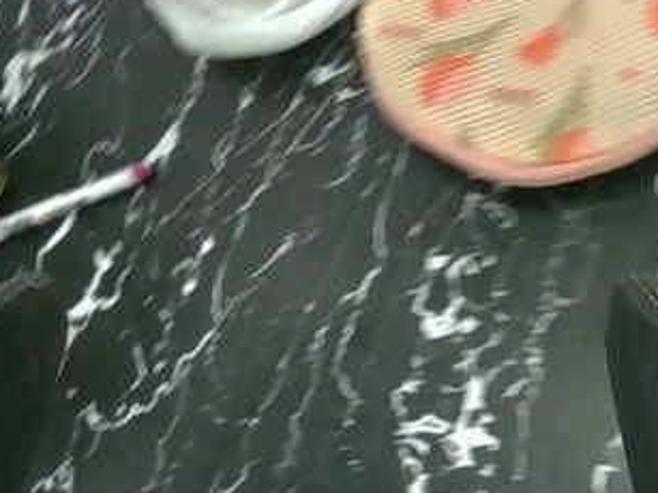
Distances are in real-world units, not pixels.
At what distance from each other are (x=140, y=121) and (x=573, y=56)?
0.830ft

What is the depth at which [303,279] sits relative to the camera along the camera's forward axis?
0.459m

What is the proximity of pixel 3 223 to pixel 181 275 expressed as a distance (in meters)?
0.117

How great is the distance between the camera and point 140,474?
0.461 metres

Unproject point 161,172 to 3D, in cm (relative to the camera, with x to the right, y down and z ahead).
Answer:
(-9.0, -4.1, 51.0)

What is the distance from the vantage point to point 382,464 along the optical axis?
417 mm

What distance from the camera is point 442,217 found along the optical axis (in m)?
0.440

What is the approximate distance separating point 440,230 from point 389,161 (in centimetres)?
4.7

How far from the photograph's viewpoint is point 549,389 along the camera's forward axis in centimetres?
39.8

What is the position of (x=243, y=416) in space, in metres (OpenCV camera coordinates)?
(-0.040, 0.080, 0.449)

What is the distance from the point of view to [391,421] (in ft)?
1.381

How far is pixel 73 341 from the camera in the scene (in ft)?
1.638

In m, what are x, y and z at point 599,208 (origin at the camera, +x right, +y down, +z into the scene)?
(0.122, -0.017, 0.412)

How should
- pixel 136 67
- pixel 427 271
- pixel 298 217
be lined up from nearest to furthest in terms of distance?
pixel 427 271, pixel 298 217, pixel 136 67

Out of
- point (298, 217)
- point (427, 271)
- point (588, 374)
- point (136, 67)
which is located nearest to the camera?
point (588, 374)

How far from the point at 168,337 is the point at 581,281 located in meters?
0.207

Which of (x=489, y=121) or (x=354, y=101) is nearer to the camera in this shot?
(x=489, y=121)

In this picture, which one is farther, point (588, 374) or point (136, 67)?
point (136, 67)

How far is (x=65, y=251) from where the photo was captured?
0.519 meters

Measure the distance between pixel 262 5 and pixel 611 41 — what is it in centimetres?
18.2

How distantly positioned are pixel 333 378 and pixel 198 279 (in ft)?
0.304

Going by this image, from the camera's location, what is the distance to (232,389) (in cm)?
45.5

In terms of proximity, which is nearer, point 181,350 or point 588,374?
point 588,374
